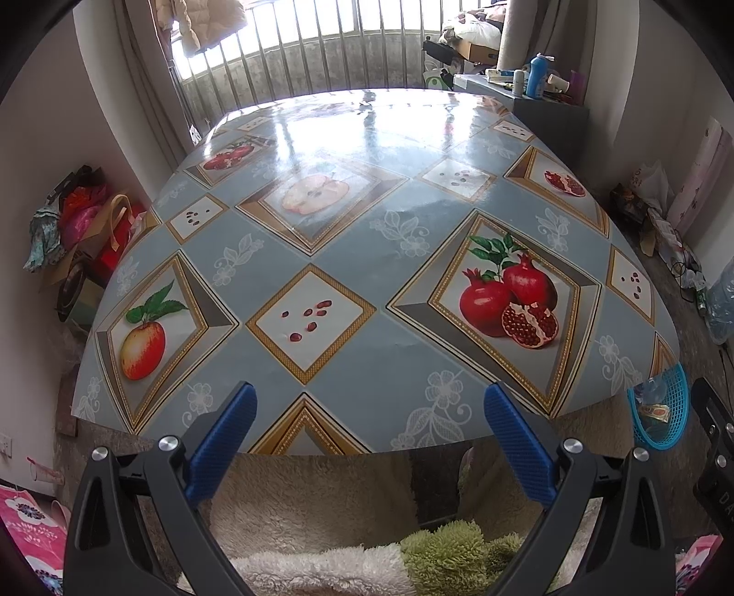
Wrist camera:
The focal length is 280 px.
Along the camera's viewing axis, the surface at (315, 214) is 9.3 in out.
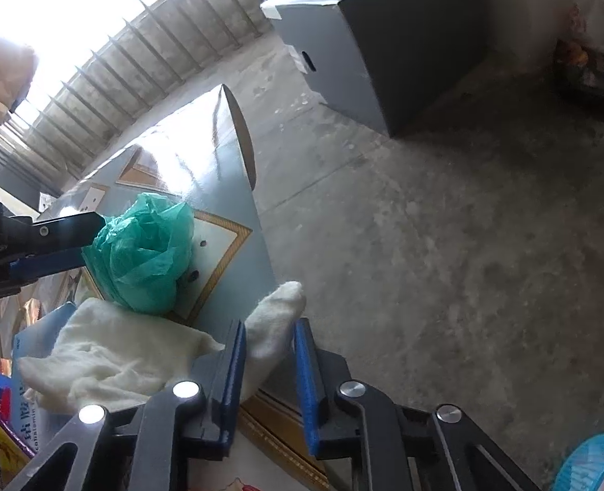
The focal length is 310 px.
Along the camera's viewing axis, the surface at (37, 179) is 48.1 in out.
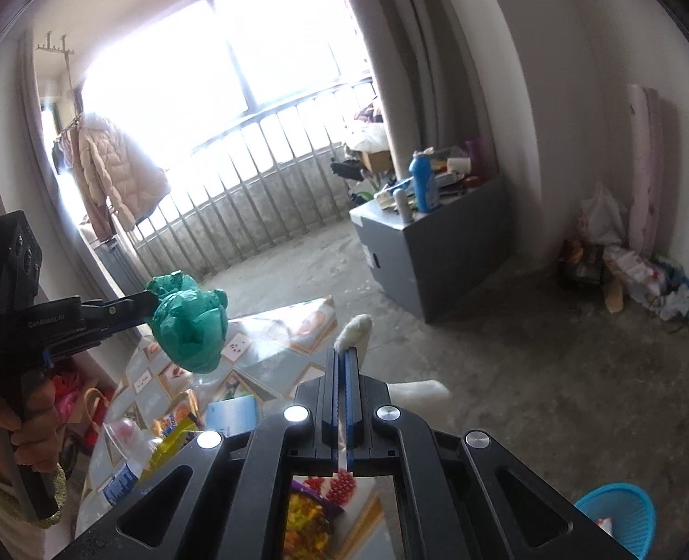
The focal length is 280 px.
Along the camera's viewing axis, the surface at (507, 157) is 37.8 in out.
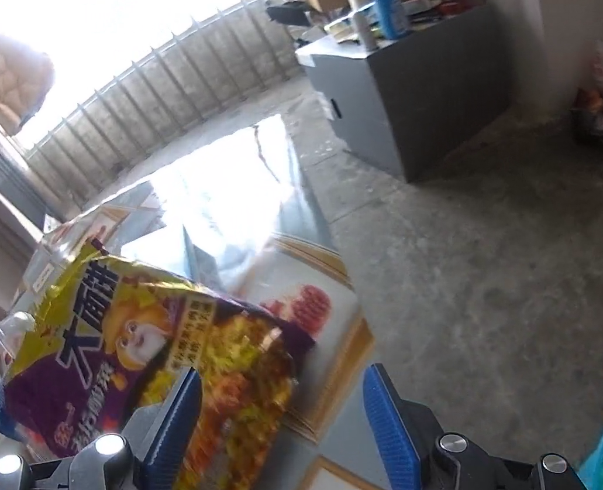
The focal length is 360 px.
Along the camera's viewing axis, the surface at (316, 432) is 6.9 in out.
